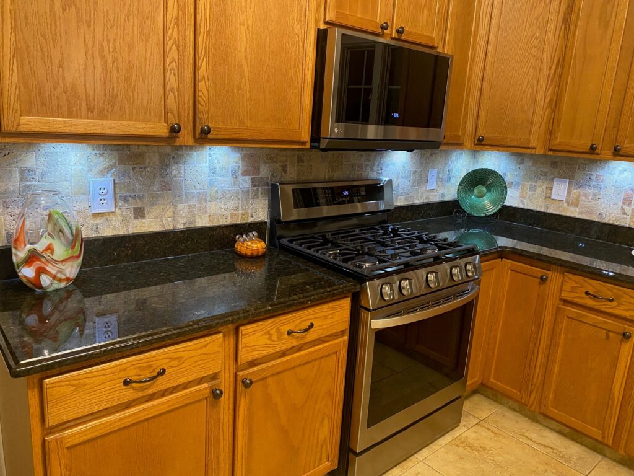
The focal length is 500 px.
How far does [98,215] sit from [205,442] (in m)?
0.86

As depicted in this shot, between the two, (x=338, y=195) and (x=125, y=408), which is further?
(x=338, y=195)

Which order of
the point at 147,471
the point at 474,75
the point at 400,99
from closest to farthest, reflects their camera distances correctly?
the point at 147,471 → the point at 400,99 → the point at 474,75

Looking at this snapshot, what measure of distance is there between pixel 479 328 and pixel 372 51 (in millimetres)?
1459

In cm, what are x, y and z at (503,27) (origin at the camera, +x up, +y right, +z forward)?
(103, 91, 244)

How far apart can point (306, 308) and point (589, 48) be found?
1.83m

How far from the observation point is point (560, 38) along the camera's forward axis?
2395mm

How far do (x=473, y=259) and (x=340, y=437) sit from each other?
95cm

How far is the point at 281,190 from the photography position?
2.15m

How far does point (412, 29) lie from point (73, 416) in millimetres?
1844

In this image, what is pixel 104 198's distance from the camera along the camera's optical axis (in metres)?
1.75

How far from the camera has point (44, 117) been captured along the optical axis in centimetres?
131

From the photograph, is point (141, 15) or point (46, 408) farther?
point (141, 15)

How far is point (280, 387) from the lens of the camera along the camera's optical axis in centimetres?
167

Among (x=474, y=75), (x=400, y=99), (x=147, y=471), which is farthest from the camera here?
(x=474, y=75)

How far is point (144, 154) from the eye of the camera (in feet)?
5.97

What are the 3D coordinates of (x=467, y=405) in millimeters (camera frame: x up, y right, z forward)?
(-903, 809, 2684)

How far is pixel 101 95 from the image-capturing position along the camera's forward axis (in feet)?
4.55

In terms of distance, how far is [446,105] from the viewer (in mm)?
2242

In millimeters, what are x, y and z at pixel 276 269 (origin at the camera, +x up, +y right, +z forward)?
(-118, -153, 1883)

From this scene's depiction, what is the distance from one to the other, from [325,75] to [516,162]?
5.57 ft

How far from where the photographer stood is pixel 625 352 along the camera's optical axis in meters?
2.14

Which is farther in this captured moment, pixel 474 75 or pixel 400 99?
pixel 474 75
